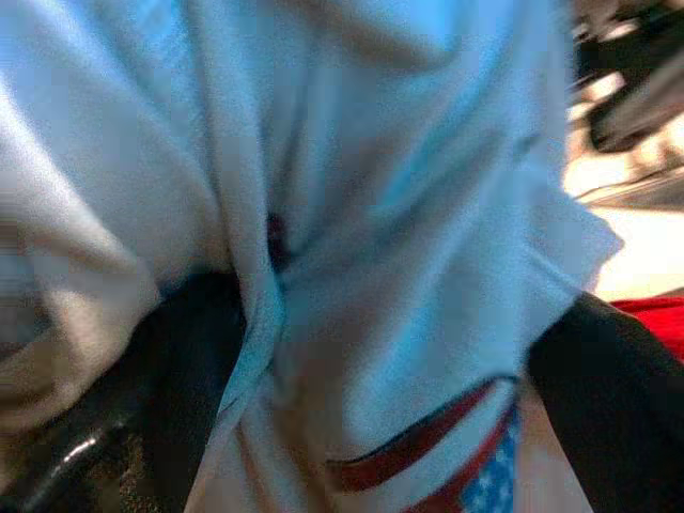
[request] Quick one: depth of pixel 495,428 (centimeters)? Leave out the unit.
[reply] 7.4
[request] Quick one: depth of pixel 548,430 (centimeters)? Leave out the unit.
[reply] 8.0
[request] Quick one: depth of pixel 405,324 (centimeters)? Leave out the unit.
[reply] 7.0
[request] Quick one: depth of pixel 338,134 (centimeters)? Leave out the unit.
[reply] 7.4
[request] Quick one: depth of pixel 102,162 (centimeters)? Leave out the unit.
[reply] 7.2
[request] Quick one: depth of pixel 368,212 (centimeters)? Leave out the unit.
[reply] 7.6
